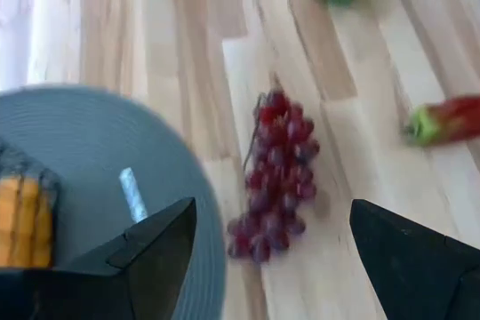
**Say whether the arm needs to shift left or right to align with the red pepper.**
Right

